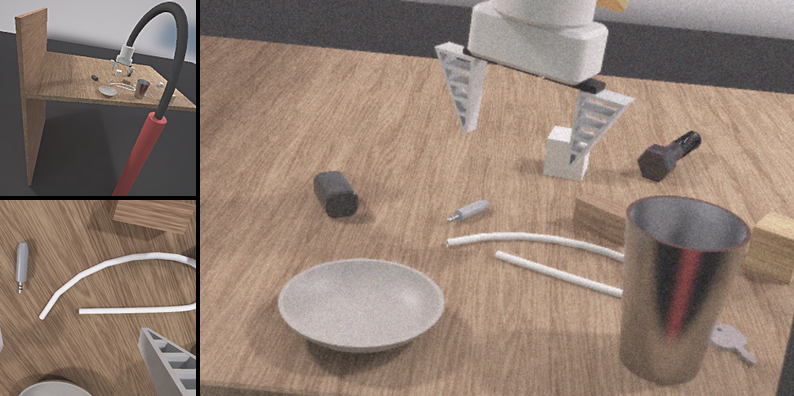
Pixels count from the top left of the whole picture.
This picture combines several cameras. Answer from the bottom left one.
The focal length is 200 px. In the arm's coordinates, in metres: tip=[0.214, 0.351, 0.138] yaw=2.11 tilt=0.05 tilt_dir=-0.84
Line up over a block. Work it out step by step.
Block: at (154, 213)
Spot straight below the gripper: (74, 284)
Error right in the image ≈ 0.057 m
Error up in the image ≈ 0.068 m
Image right, in the arm's axes = (cos(yaw), sin(yaw)) = (cos(2.11), sin(2.11)) = (-0.513, 0.858)
Image up, in the arm's axes = (-sin(yaw), cos(yaw)) = (-0.858, -0.513)
Move = error right × image right + error up × image up = 0.057 × (-0.513, 0.858) + 0.068 × (-0.858, -0.513) = (-0.088, 0.014) m
New position = tip + move = (0.214, 0.351) + (-0.088, 0.014) = (0.126, 0.365) m
Distance to move = √((-0.088)² + 0.014²) = 0.089 m
Lined up to begin with (within 0.02 m)? 0.089 ≥ 0.02, so no
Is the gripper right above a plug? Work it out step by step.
Plug: at (22, 264)
Spot straight below the gripper: (74, 284)
Error right in the image ≈ -0.049 m
Error up in the image ≈ 0.023 m
Image right, in the arm's axes = (cos(yaw), sin(yaw)) = (cos(2.11), sin(2.11)) = (-0.513, 0.858)
Image up, in the arm's axes = (-sin(yaw), cos(yaw)) = (-0.858, -0.513)
Move = error right × image right + error up × image up = -0.049 × (-0.513, 0.858) + 0.023 × (-0.858, -0.513) = (0.005, -0.054) m
New position = tip + move = (0.214, 0.351) + (0.005, -0.054) = (0.219, 0.297) m
Distance to move = √(0.005² + (-0.054)²) = 0.054 m
Lined up (within 0.02 m)? 0.054 ≥ 0.02, so no
